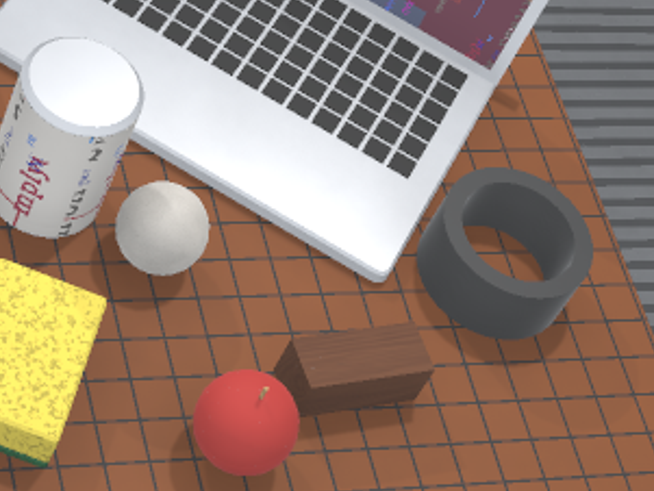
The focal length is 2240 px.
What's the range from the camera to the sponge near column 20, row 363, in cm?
roughly 126 centimeters
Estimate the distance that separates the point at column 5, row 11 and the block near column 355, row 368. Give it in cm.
roughly 33 centimeters
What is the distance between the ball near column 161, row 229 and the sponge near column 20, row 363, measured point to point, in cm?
roughly 13 centimeters
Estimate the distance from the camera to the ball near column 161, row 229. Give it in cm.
roughly 132 centimeters
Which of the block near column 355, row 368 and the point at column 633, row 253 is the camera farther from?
the point at column 633, row 253
